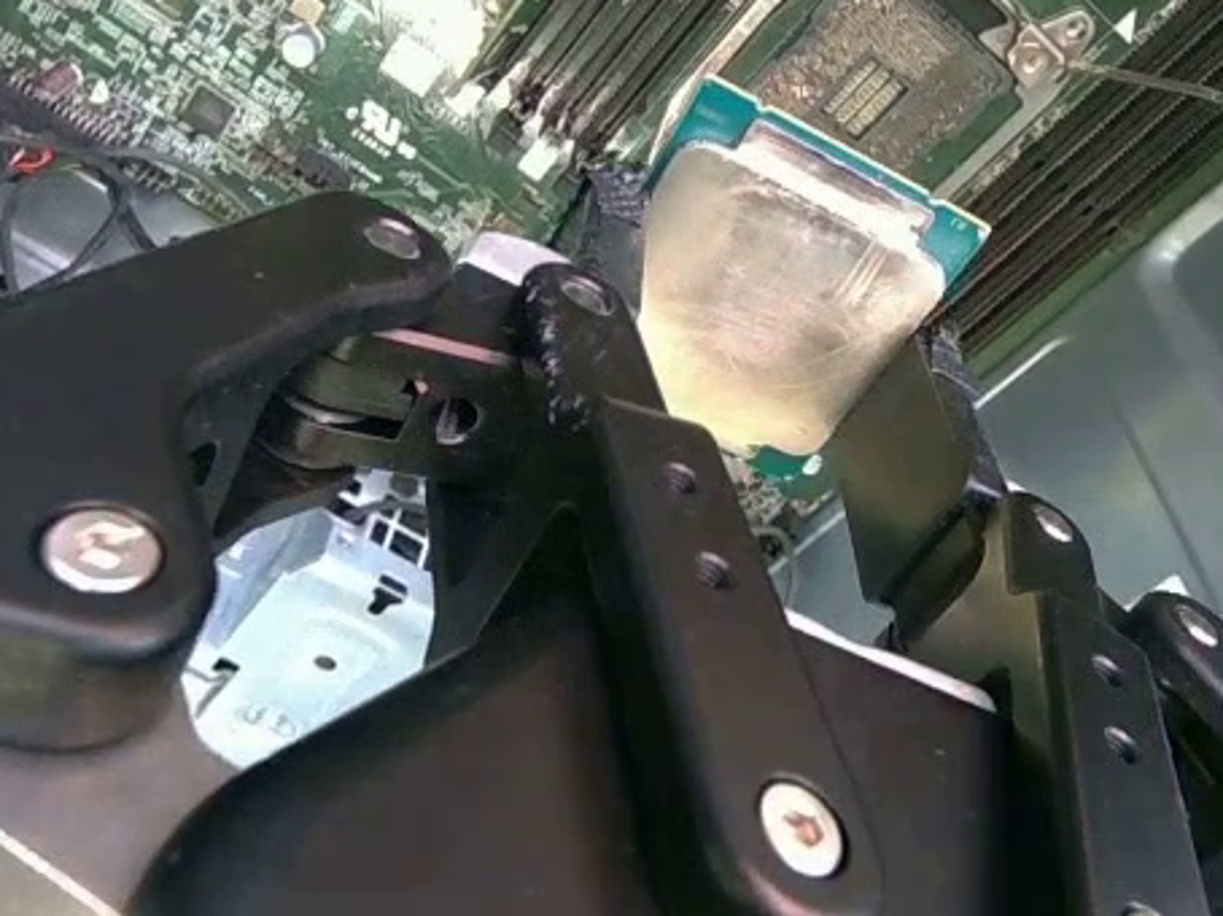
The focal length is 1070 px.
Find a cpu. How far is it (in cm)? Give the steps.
Position in the image: (777, 284)
Opposite edges: (644, 218), (892, 355)
Apparent size = sqrt((892 - 644)^2 + (355 - 218)^2) = 283 px
Real size: about 4.1 cm
Distance = focal length * real size / apparent size = 1070 * 4.1 / 283 = 15.5 cm
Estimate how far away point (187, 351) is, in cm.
7.7
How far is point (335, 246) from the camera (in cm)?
9.8
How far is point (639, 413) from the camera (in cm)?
9.3
